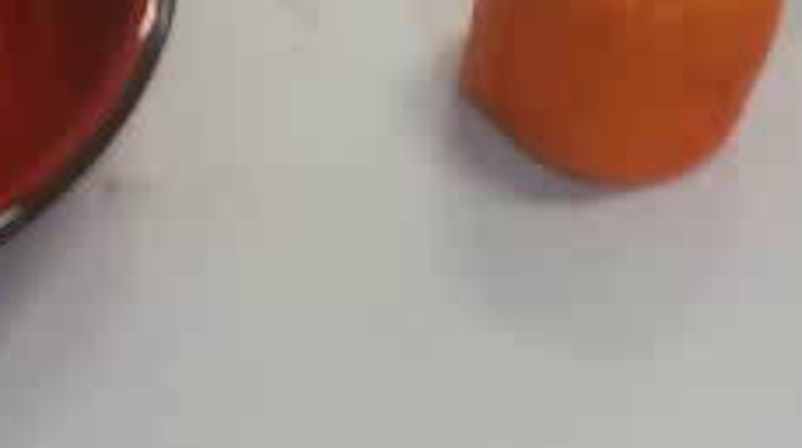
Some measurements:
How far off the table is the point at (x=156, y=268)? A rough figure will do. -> about 0cm
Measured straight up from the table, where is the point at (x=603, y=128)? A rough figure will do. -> about 2cm
